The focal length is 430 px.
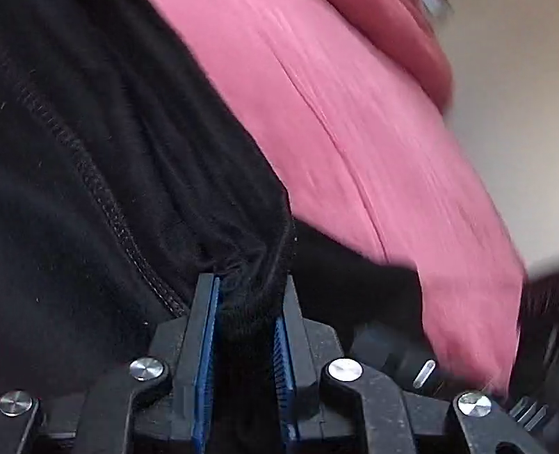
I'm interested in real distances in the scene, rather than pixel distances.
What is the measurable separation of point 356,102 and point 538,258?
1739 millimetres

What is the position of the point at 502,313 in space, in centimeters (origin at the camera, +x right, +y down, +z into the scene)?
(48.7, 20.2, 84.5)

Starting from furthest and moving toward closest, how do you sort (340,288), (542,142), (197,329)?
(542,142)
(340,288)
(197,329)

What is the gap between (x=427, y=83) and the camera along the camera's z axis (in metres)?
1.618

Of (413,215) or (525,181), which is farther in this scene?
(525,181)

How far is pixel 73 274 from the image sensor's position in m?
0.161

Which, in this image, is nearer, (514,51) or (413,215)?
(413,215)

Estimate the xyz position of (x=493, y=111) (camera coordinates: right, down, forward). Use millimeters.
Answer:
(1273, -636, 2256)

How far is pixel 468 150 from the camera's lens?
2.339 m

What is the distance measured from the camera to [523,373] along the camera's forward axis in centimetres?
19.3

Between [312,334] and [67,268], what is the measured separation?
0.112 metres

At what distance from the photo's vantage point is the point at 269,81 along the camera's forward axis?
0.536 m

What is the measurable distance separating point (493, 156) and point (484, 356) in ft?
6.240

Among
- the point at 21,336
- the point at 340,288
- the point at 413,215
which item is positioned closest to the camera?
the point at 21,336

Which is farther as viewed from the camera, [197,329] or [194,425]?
[197,329]

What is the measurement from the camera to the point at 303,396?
0.082 meters

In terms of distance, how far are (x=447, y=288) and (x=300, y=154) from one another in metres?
0.340

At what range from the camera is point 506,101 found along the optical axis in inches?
86.63

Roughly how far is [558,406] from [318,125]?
1.572ft

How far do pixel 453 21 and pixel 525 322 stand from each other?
2899mm

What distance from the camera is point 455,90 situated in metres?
2.443

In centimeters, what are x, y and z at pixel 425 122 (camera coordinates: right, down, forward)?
(44.8, -30.6, 123.7)

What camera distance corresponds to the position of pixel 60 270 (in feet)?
0.529
